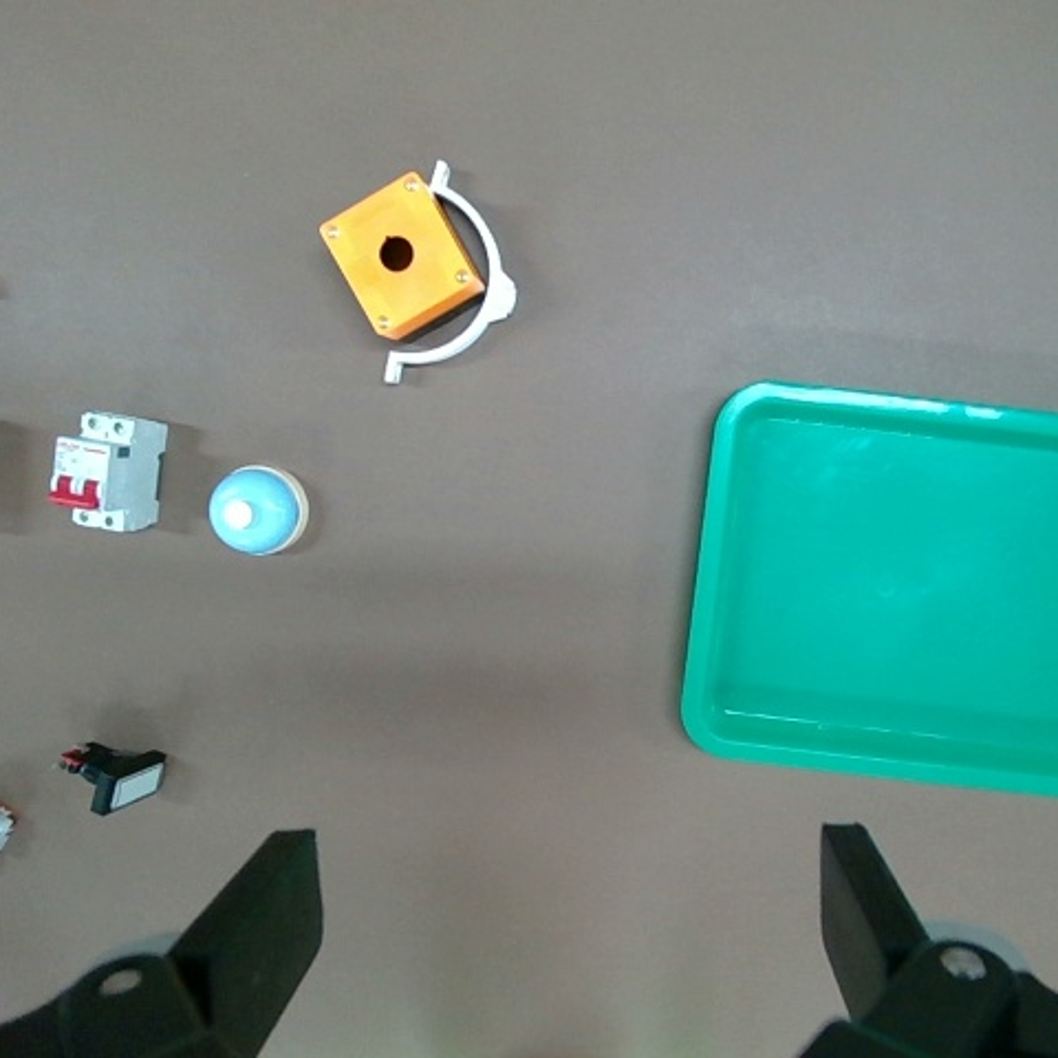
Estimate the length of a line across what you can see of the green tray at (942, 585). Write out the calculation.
Real size ≈ 25.9 cm
Opposite edges: (923, 778), (965, 404)
Size in pixels = √((965 − 923)² + (778 − 404)²) = 376 px
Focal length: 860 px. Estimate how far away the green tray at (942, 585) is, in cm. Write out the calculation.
Depth = focal length × real size ÷ size in pixels = 860 × 25.9 ÷ 376 = 59.2 cm
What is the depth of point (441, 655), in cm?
62.5
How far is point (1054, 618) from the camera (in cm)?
60.4
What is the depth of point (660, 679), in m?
0.621
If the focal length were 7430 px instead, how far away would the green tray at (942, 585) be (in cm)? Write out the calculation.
Depth = focal length × real size ÷ size in pixels = 7430 × 25.9 ÷ 376 = 511.8 cm
